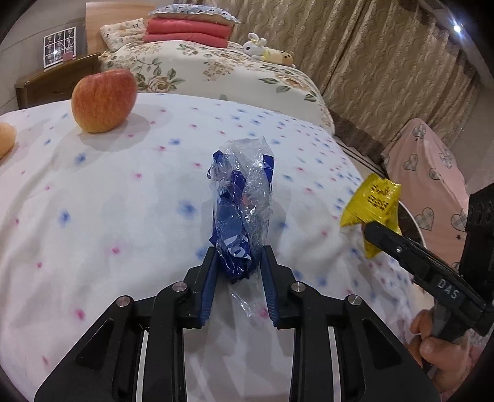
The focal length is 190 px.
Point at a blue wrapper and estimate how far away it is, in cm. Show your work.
Position in the image: (240, 172)
Edges: (213, 210), (271, 210)
Size in pixels = 271 − 213 = 58 px
Physical size ≈ 3.6 cm
Depth = focal length × physical size / size in pixels = 190 × 3.6 / 58 = 11.8 cm
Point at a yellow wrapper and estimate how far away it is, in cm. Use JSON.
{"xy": [374, 201], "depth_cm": 14.1}
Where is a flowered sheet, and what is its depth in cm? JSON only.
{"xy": [105, 216], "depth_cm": 12.4}
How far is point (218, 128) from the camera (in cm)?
24.6
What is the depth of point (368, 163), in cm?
169.1
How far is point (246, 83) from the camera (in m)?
0.732
